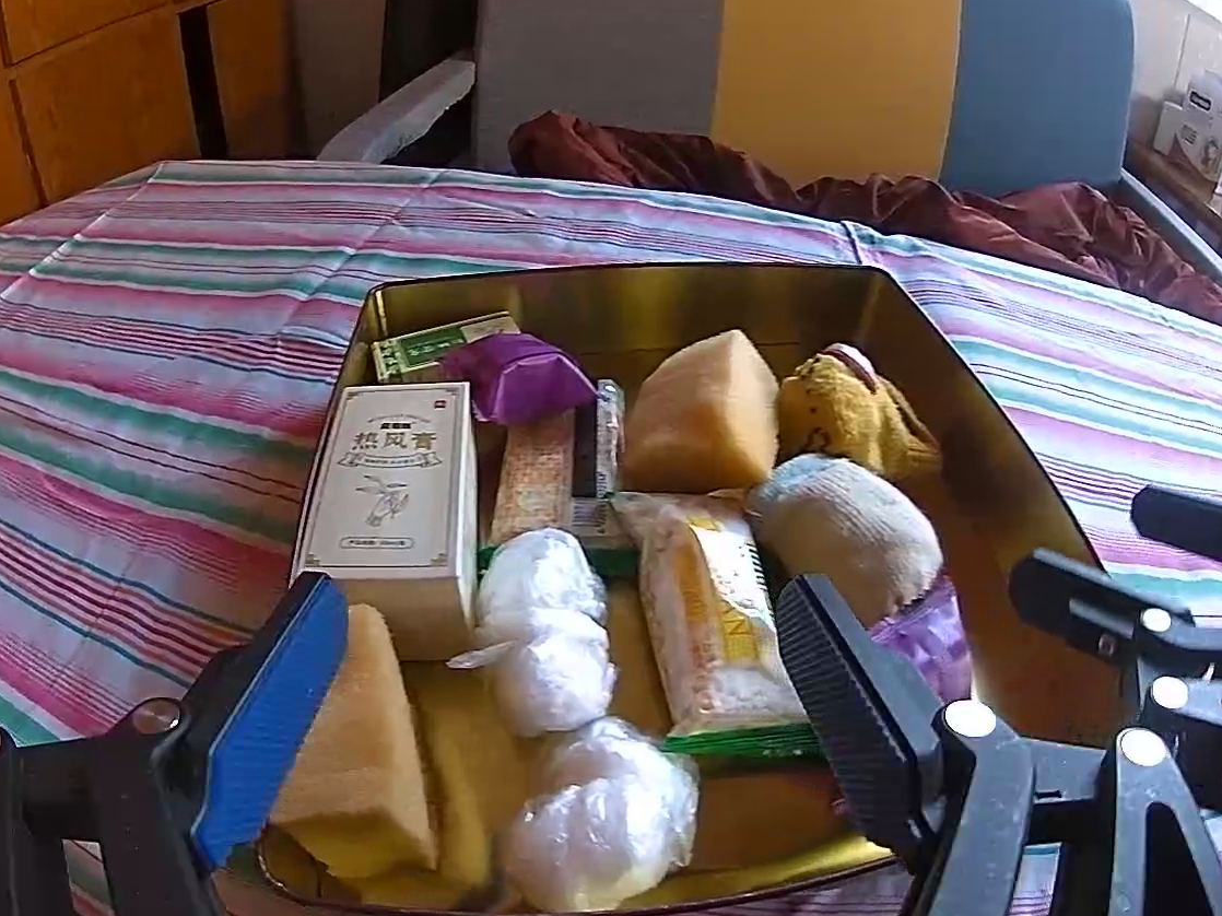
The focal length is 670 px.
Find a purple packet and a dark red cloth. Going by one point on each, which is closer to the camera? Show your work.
Purple packet: at (518, 377), depth ≈ 26.3 cm
Dark red cloth: at (1070, 230), depth ≈ 55.8 cm
Compare the depths: 26.3 < 55.8
Closer to the camera: purple packet
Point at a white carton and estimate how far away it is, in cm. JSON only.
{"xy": [390, 516], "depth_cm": 20.1}
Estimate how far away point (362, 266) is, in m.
0.42
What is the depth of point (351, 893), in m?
0.15
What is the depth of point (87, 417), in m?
0.31
